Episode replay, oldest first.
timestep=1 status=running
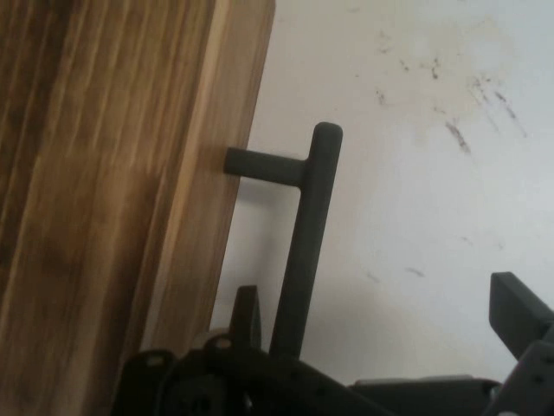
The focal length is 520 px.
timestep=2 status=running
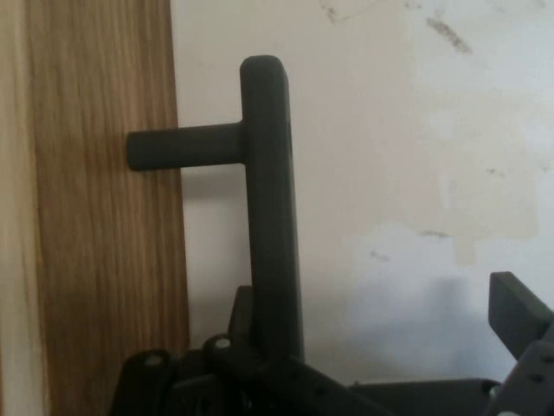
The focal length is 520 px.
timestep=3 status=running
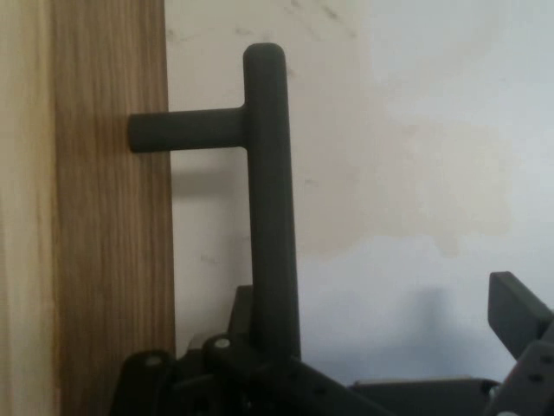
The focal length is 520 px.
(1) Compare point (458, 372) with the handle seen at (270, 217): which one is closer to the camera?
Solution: The handle seen at (270, 217), it seems.
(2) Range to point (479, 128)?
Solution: The camera is 238 mm from point (479, 128).
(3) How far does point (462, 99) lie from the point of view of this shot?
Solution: 240 mm.
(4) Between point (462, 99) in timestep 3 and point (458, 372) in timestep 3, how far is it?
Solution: They're about 122 mm apart.
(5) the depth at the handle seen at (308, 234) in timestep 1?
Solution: Around 258 mm.
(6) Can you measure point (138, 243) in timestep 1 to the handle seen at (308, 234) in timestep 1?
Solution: It's about 95 mm.
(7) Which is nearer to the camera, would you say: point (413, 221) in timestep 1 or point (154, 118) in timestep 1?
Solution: Point (154, 118) in timestep 1, I think.
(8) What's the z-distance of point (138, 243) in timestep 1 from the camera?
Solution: Somewhere near 189 mm.
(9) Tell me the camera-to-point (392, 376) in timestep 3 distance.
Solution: Estimated at 233 mm.
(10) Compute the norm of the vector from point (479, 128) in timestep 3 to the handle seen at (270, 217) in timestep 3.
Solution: Roughly 132 mm.
